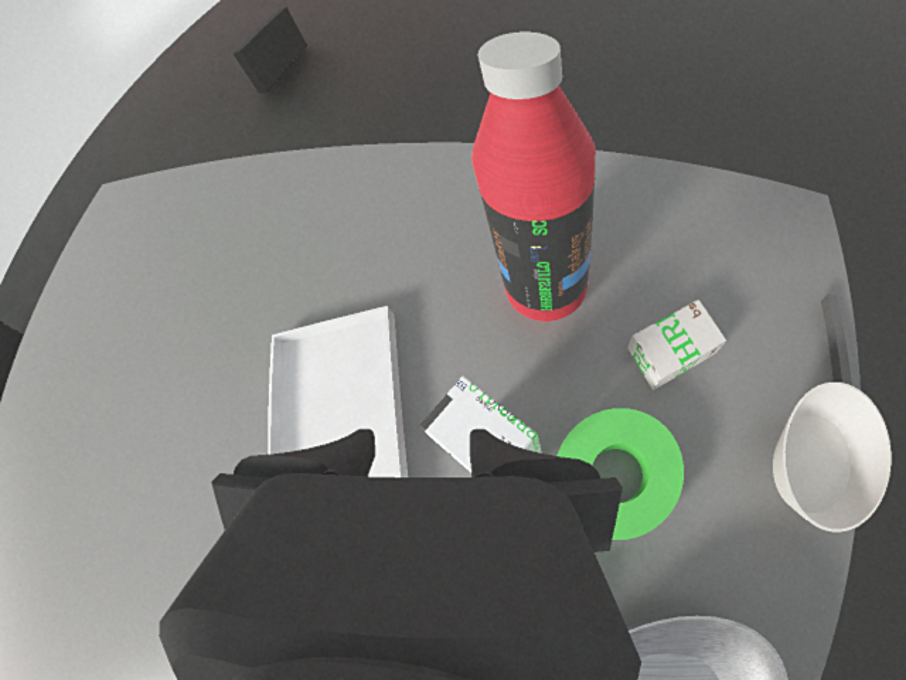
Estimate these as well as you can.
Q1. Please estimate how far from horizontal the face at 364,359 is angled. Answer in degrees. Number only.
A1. 0

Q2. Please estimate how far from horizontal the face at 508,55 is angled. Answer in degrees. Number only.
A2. 0

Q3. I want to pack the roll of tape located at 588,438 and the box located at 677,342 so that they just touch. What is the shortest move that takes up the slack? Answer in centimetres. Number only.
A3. 2.1

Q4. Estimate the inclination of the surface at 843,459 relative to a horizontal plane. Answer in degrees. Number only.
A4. 2

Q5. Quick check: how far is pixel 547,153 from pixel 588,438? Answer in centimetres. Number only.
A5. 14.5

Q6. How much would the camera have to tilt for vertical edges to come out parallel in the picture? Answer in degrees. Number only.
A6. 63

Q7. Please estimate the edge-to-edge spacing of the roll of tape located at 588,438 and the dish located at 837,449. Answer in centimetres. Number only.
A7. 5.6

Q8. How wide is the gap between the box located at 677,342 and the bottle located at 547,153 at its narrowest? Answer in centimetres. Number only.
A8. 4.1

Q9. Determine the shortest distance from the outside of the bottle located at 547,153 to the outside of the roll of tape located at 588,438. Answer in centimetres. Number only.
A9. 6.9

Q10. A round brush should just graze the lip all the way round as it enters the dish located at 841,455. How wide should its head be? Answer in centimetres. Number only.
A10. 8.1

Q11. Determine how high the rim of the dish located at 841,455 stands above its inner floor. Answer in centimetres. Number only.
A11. 3.0

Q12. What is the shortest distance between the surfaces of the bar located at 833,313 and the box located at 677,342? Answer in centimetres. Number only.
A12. 9.2

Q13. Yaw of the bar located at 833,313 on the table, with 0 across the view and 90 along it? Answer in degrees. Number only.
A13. 80

